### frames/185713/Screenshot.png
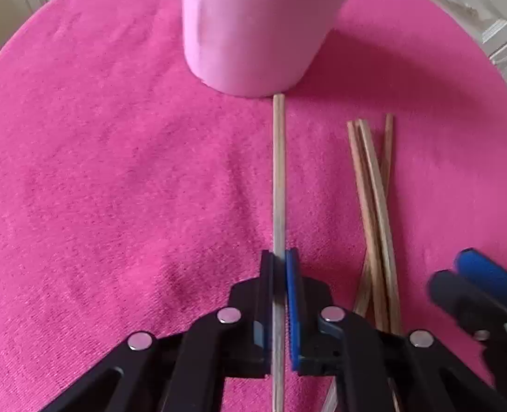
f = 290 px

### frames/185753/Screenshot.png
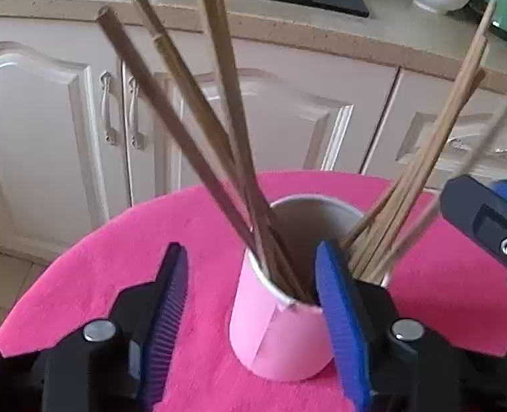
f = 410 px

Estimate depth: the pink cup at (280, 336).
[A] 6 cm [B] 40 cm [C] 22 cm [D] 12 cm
C
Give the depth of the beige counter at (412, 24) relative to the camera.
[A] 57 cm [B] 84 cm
A
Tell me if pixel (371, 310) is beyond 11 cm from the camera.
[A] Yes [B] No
B
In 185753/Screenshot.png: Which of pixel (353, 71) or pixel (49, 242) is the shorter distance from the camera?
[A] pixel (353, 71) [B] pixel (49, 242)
A
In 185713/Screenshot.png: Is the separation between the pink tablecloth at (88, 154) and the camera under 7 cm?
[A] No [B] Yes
A
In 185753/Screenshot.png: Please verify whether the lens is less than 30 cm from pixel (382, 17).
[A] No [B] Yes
A
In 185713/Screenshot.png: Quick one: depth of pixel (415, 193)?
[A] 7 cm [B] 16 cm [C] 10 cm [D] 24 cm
B
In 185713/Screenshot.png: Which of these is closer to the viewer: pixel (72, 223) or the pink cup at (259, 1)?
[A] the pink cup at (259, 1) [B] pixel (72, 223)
A
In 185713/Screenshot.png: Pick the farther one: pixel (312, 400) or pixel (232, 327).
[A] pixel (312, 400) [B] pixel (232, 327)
A
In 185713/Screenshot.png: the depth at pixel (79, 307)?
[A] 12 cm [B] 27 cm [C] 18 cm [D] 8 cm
A
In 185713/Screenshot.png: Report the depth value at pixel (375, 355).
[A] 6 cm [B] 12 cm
A
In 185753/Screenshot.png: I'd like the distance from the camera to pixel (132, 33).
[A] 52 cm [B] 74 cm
A
